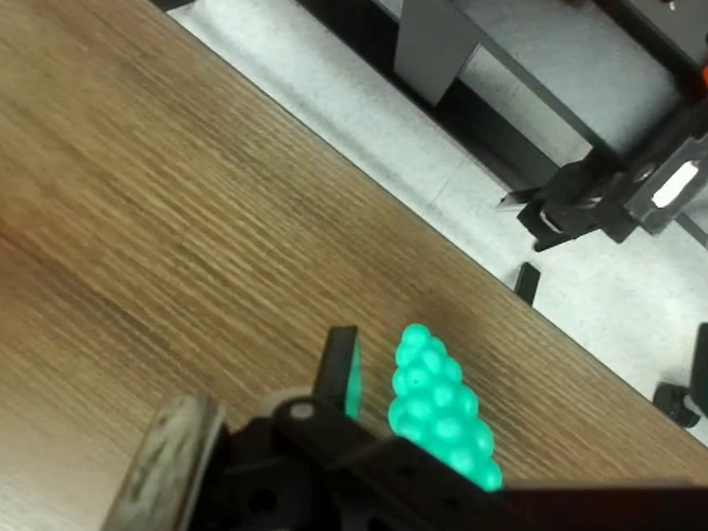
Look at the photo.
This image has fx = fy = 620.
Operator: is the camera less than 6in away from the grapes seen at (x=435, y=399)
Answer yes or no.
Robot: No.
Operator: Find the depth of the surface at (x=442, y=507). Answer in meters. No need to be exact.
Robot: Depth: 0.08m.
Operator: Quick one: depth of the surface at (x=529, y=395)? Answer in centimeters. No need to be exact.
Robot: The depth is 27cm.
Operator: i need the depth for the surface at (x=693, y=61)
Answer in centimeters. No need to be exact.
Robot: Close to 25cm.
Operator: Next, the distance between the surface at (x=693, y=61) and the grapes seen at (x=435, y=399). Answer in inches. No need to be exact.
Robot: Best guess: 7in.
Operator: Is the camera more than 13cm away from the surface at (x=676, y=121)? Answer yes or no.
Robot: Yes.
